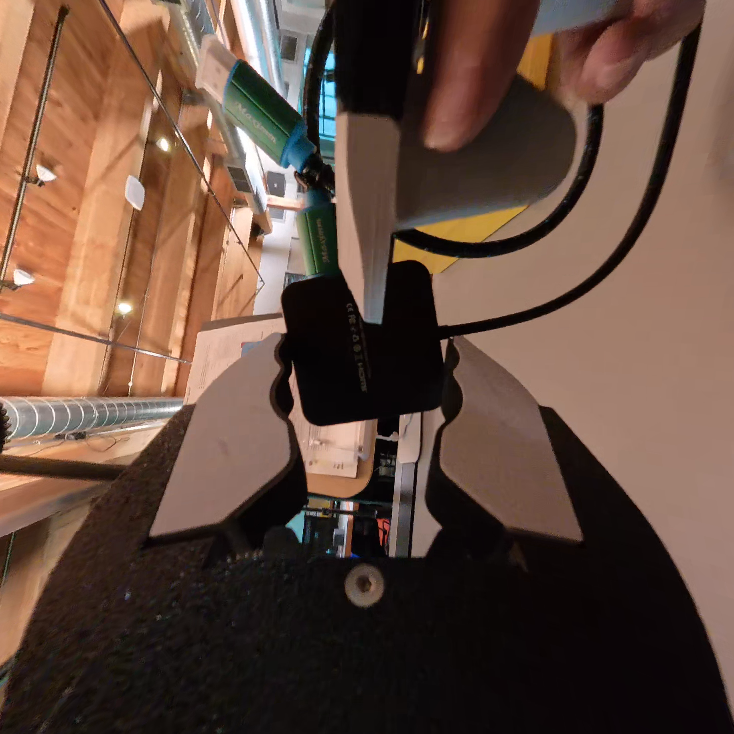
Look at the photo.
<question>So which is further, the point at (x=18, y=268) or the point at (x=337, y=66)?
A: the point at (x=18, y=268)
B: the point at (x=337, y=66)</question>
<answer>A</answer>
<question>does the camera sit more than 400 cm from the point at (x=236, y=15)
A: No
B: Yes</question>
<answer>B</answer>
<question>What's the straight distance from the point at (x=236, y=15) over to the point at (x=18, y=268)?
A: 510 cm
B: 1094 cm</question>
<answer>A</answer>
